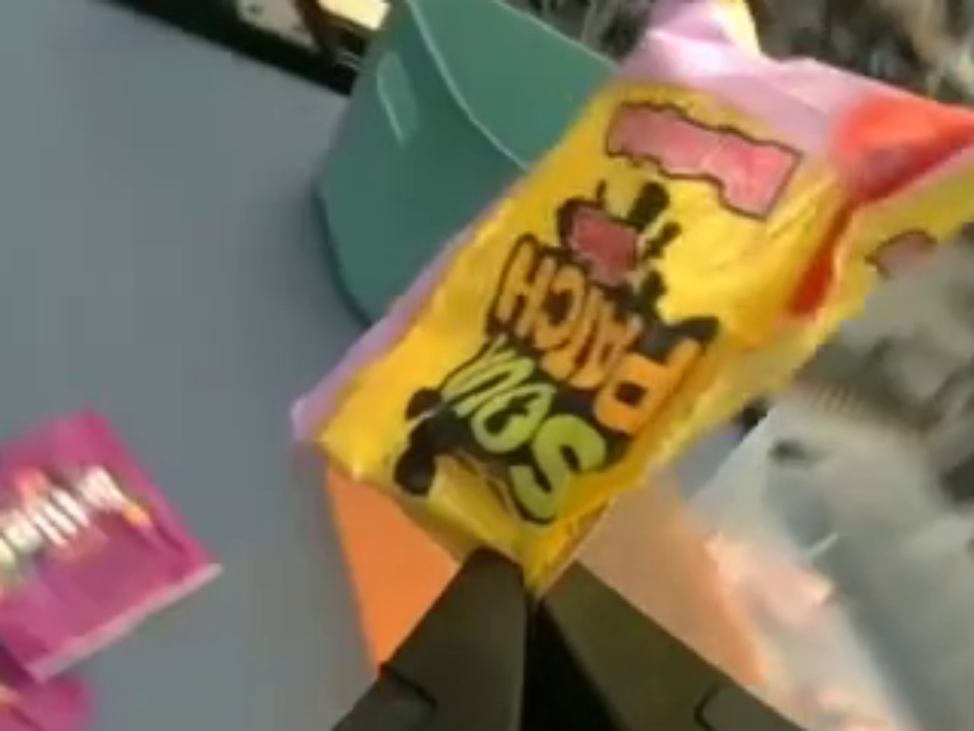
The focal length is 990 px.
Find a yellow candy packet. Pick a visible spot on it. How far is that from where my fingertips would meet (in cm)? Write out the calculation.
Where the fingertips would meet: pixel (528, 578), depth ~ 10.9 cm
Yellow candy packet: pixel (674, 315), depth ~ 10.4 cm
Ahead = object depth - fingertip depth = 10.4 - 10.9 = -0.5 cm
Right of the fingertips ~ 1.5 cm
Down from the fingertips ~ -2.8 cm
Total distance = sqrt(ahead**2 + right**2 + down**2) = sqrt((-0.5)**2 + 1.5**2 + (-2.8)**2) = 3.2 cm
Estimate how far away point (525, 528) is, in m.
0.103
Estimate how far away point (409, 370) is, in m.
0.117
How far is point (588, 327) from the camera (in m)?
0.108
